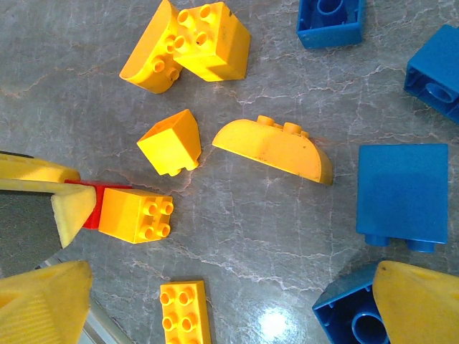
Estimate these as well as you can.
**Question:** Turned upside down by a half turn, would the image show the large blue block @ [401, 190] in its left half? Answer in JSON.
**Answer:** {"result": "yes"}

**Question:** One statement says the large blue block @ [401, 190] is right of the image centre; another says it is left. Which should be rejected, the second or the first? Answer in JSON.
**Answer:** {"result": "the second"}

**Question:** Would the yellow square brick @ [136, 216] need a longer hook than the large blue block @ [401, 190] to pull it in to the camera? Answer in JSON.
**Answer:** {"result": "yes"}

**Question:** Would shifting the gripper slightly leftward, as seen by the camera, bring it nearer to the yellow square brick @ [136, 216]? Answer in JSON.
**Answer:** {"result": "yes"}

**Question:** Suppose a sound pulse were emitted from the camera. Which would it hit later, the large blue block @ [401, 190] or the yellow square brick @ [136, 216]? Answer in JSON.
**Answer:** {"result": "the yellow square brick"}

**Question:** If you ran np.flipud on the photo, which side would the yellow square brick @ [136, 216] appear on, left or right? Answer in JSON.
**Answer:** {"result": "left"}

